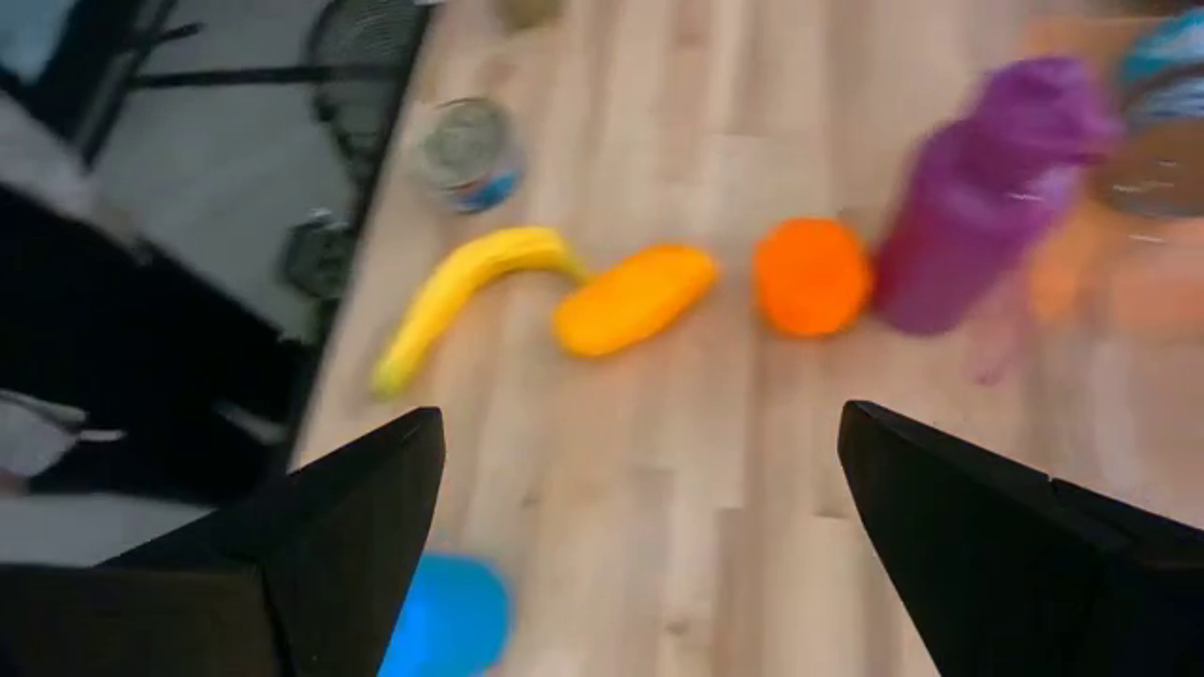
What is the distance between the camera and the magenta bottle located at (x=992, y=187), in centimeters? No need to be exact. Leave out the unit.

26

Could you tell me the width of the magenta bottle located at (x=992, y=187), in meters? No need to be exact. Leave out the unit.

0.07

